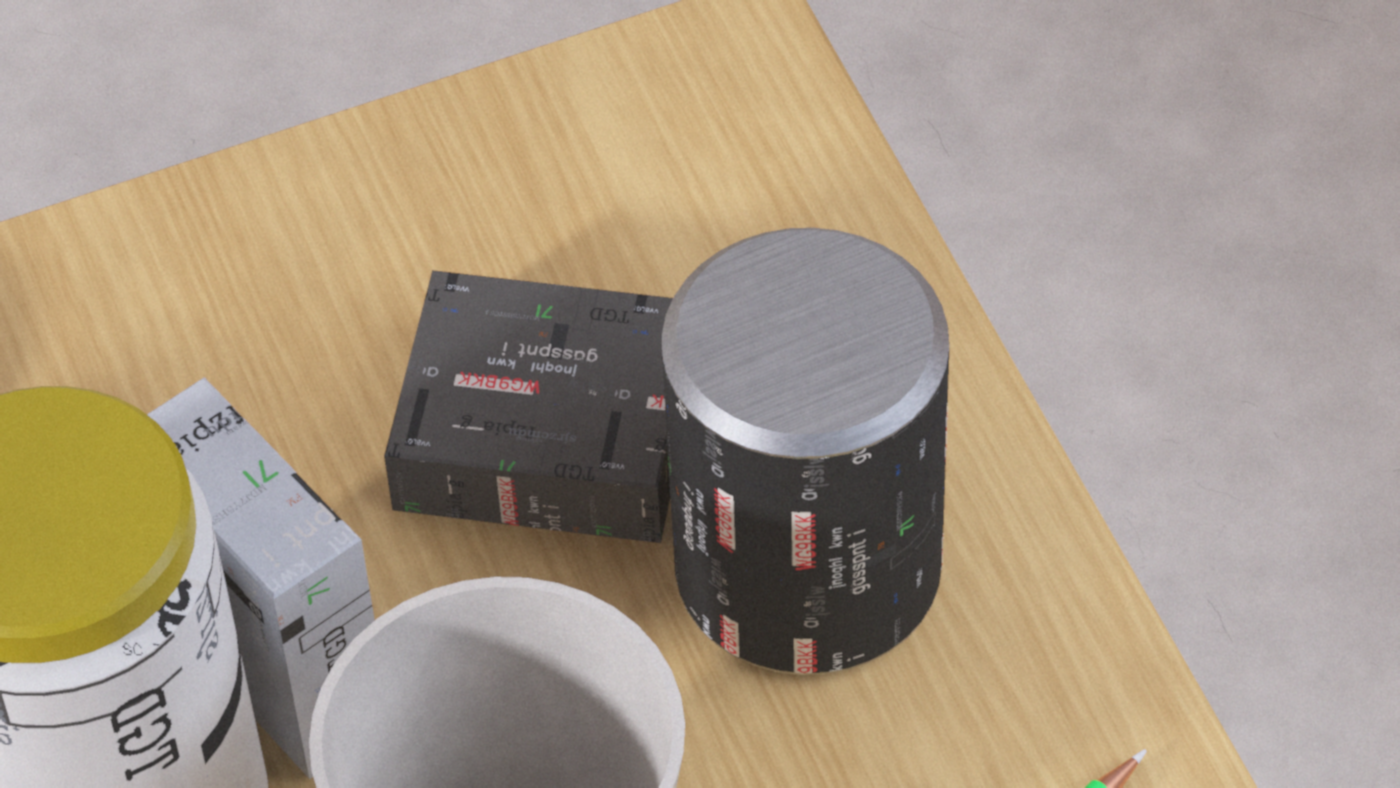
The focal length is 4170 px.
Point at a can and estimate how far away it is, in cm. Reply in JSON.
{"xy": [806, 448], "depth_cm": 105.0}
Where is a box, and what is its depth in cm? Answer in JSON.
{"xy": [534, 408], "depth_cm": 115.8}
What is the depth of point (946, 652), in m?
1.140
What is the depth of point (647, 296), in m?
1.181
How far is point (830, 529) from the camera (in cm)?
107.7
